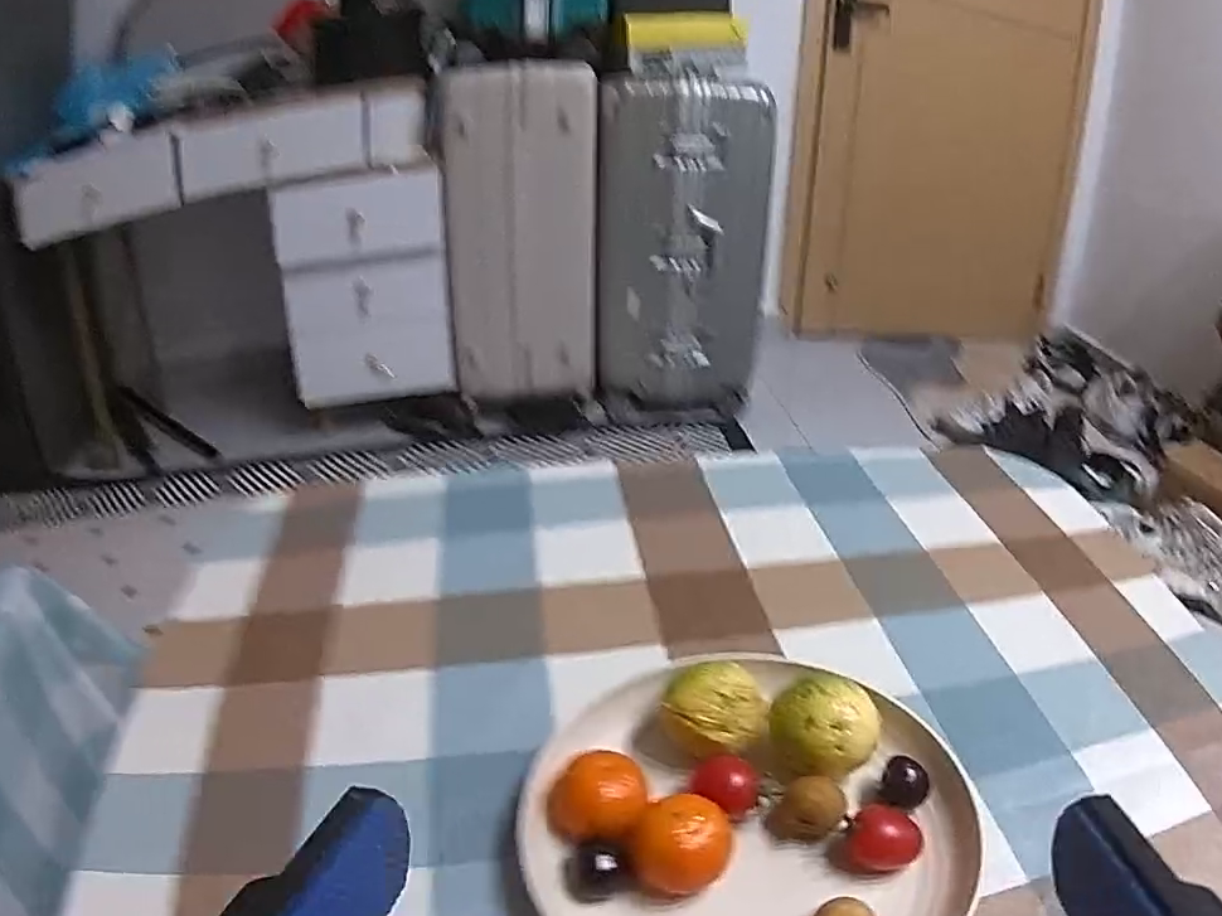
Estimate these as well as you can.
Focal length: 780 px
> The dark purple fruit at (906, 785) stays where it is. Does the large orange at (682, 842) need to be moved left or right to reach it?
right
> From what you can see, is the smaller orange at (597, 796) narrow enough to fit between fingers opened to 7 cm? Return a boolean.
true
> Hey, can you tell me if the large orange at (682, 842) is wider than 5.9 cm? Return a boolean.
false
